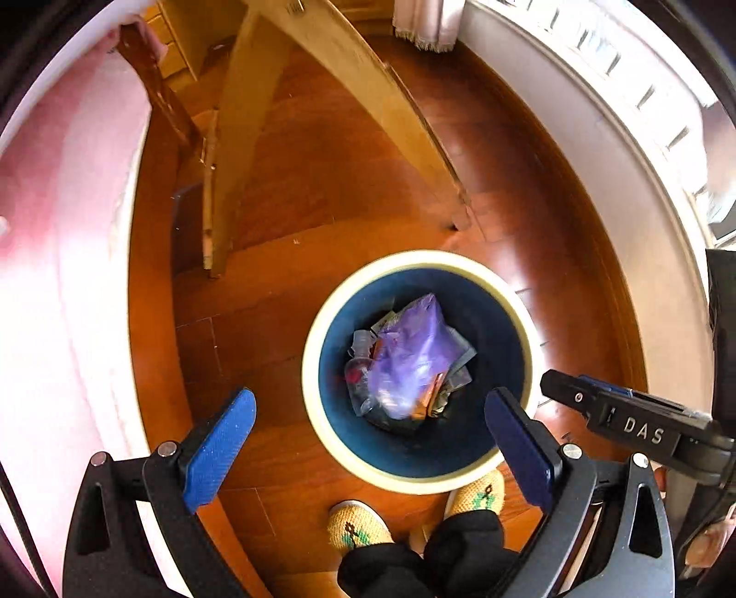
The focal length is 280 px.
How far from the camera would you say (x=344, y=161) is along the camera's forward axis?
0.556m

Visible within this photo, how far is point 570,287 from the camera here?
52.9 cm

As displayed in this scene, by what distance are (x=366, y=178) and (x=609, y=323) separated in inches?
26.93

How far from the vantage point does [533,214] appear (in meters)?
0.557

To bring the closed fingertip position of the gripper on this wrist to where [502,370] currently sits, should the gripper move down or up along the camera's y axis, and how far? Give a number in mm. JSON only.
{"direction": "down", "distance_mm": 37}

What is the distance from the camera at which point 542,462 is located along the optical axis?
5.6cm

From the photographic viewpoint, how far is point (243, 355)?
1.568ft

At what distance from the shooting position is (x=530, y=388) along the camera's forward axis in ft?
0.799

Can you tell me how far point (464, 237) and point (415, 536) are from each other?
61.4 centimetres

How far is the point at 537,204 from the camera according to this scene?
56.3cm

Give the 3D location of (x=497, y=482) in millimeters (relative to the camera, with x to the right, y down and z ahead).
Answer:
(245, 322, 419)

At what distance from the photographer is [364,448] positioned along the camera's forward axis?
0.264 meters

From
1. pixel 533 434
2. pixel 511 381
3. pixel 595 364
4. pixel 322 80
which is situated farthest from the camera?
pixel 322 80

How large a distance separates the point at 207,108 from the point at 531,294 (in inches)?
32.94

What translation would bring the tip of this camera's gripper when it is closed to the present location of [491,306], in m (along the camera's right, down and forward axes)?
(0.142, -0.040, 0.170)

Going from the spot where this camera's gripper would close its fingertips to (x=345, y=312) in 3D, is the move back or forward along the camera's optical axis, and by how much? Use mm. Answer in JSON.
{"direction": "forward", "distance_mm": 154}

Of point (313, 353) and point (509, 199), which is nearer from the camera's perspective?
point (313, 353)

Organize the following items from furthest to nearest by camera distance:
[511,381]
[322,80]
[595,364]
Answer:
1. [322,80]
2. [595,364]
3. [511,381]

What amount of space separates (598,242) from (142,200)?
0.906 m

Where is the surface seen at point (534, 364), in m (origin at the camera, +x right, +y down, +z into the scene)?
(0.170, 0.054, 0.249)

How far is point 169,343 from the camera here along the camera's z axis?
1.072 feet

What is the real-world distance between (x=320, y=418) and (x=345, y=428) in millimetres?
44

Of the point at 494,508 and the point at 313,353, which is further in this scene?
the point at 494,508

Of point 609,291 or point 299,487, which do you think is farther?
point 609,291

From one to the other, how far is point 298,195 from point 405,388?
0.429 metres

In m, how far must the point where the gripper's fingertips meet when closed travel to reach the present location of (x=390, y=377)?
0.207

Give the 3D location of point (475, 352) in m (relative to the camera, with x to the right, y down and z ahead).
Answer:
(0.151, 0.057, 0.369)
